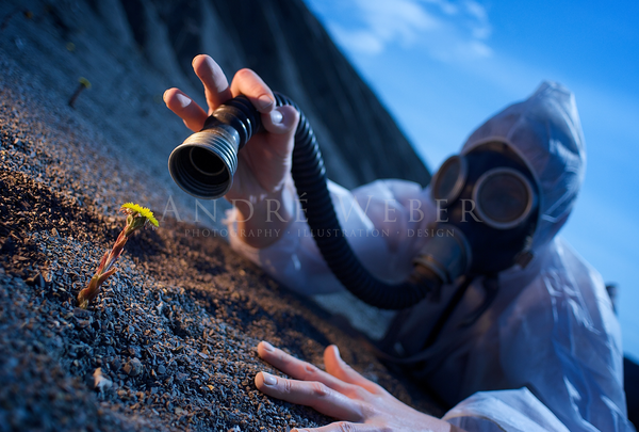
Of the gas mask and the black corrugated hose, which is a longer way from the camera? Answer: The gas mask.
depth from camera for the gas mask eye lens located at column 503, row 197
Answer in inches. Answer: About 25.0 in.
depth of point column 486, row 367
Answer in inches. Answer: About 25.6 in.
Which of point column 561, row 187 and point column 317, row 189 is the camera farther from? Answer: Point column 561, row 187.
Distance from the gas mask located at column 481, row 213 to the gas mask eye lens located at column 503, row 197 in inches? Answer: About 1.4 in.
Range to point column 551, row 336 in inches? Answer: About 22.7 in.
If I drew a straight line from point column 486, row 367 to point column 551, row 336, how long would it be in inches? Answer: About 4.5 in.
